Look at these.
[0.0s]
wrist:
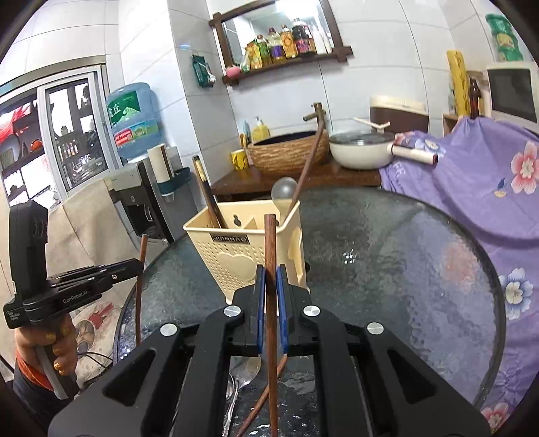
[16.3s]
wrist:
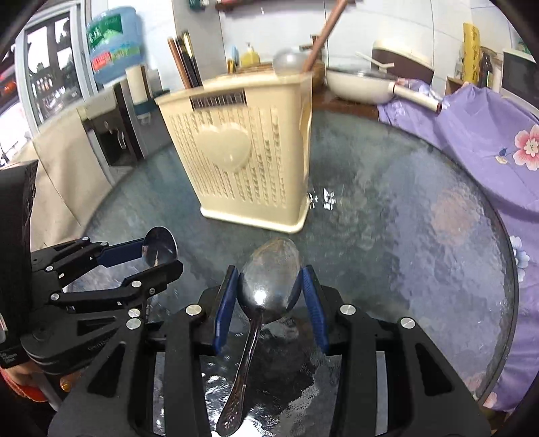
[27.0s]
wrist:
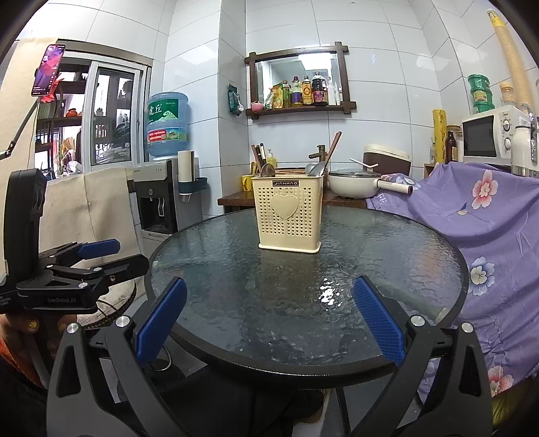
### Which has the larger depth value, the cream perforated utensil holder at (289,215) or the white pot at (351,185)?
The white pot.

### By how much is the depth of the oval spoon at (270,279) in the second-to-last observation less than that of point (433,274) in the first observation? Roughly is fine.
0.13 meters.

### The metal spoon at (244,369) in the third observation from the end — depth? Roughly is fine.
Approximately 0.21 meters.

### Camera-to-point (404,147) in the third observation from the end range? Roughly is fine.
Approximately 0.59 meters.

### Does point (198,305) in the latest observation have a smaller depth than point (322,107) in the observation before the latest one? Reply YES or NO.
YES.

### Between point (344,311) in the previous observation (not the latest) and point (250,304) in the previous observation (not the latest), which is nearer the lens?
Point (344,311) in the previous observation (not the latest).

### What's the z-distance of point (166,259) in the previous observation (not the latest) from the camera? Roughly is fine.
Approximately 0.16 meters.

